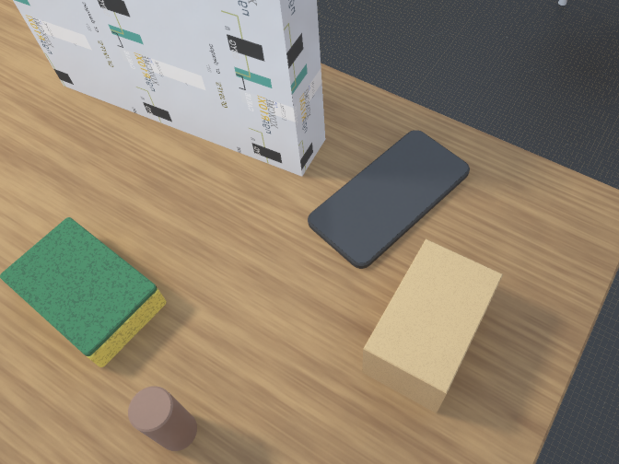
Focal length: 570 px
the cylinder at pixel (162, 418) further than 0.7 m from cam no
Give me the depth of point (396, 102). roughly 0.595 m
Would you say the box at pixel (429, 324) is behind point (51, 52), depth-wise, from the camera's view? no
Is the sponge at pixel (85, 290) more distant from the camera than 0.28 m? yes
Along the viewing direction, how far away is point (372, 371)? roughly 0.432 m
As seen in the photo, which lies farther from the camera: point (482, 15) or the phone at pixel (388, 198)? point (482, 15)
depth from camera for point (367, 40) roughly 1.960 m
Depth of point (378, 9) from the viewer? roughly 2.038 m
